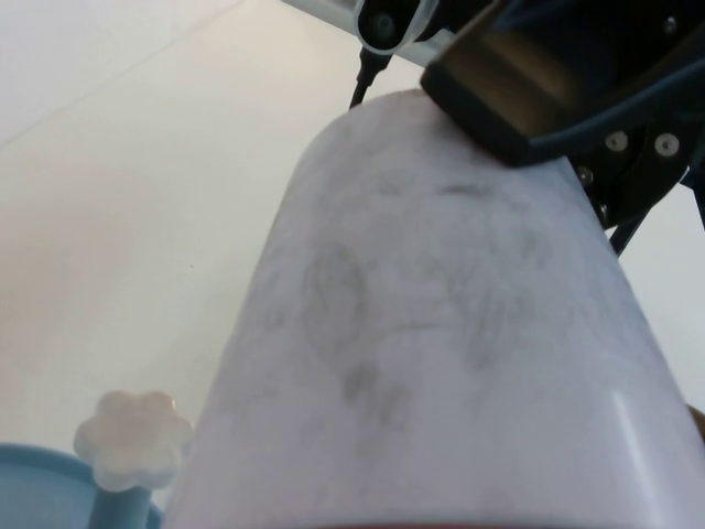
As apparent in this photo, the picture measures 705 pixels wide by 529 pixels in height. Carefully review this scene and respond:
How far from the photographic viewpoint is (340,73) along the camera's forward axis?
853 mm

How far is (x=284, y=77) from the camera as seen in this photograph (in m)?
0.79

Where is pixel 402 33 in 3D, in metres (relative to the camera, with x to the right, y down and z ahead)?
(0.021, -0.094, 0.263)

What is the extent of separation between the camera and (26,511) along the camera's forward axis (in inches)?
12.60

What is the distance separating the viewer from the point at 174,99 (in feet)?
2.18

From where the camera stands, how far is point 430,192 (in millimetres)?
110

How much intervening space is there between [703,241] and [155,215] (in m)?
0.60

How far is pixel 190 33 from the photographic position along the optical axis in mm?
791

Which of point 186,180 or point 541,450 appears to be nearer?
point 541,450

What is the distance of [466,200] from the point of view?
0.11 metres

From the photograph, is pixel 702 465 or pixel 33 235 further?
pixel 33 235

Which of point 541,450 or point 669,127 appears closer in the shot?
point 541,450

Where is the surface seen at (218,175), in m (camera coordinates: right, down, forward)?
(-0.115, -0.087, 0.590)

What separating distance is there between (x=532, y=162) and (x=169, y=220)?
44.0cm

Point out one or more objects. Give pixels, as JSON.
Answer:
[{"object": "white flower-capped peg", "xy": [133, 439]}]

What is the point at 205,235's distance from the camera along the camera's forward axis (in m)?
0.52

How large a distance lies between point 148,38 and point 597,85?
674 mm

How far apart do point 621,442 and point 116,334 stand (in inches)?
15.16
